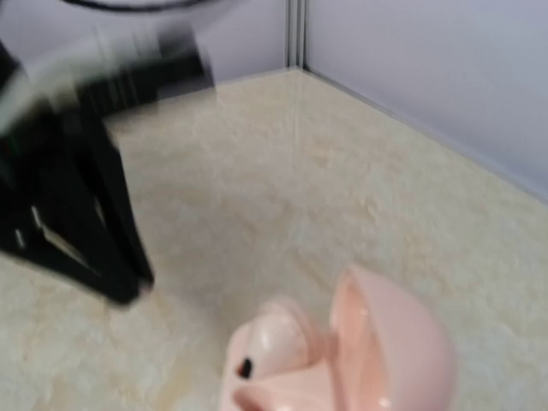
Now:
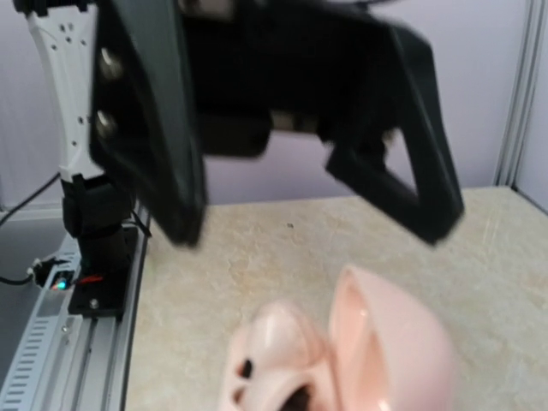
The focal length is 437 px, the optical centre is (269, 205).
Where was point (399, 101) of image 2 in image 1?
moved
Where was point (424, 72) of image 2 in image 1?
moved
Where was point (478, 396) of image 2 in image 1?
[261, 256]
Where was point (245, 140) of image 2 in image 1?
moved
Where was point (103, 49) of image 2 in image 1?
moved
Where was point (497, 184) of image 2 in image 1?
[288, 66]
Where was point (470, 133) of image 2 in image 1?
[249, 20]
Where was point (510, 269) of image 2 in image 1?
[295, 137]
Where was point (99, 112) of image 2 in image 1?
moved
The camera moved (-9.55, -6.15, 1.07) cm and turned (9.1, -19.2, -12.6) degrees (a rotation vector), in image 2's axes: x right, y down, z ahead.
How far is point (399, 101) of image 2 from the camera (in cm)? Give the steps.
Same point in image 1: it moved, so can't triangulate
Depth ≈ 14.6 cm
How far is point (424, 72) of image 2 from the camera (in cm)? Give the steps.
Same point in image 1: it moved, so can't triangulate
Depth ≈ 14.5 cm
